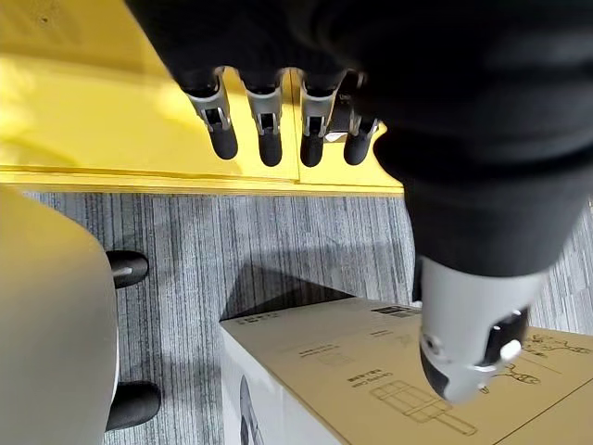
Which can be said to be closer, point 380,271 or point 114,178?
point 114,178

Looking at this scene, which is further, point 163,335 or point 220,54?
point 163,335

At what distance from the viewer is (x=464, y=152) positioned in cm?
4.4

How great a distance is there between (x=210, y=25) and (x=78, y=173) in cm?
33.7

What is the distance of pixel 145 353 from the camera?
0.507 metres

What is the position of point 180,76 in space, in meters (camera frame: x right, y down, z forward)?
(-0.041, -0.051, 0.092)

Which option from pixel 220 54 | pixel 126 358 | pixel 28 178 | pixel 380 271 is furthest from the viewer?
pixel 380 271

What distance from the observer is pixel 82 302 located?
16.5 cm

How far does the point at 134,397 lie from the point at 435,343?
0.584 metres

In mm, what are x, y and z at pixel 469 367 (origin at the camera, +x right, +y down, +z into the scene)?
(35, 30, 60)

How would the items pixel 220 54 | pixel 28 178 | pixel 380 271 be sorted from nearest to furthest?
pixel 220 54 < pixel 28 178 < pixel 380 271

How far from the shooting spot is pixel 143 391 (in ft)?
1.601

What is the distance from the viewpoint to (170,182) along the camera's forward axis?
351 millimetres

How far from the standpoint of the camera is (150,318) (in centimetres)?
51.5

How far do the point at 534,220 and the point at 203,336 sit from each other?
594 millimetres

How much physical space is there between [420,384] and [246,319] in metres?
0.390

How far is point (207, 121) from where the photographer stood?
14.9 cm

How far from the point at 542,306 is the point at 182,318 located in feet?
3.376

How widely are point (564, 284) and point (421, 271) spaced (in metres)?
1.199

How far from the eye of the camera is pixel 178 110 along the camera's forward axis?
35.2 centimetres

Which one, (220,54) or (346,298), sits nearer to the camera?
(220,54)

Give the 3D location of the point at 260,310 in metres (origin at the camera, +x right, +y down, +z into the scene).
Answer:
(-0.095, 0.171, 0.595)

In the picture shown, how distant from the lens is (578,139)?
0.130ft
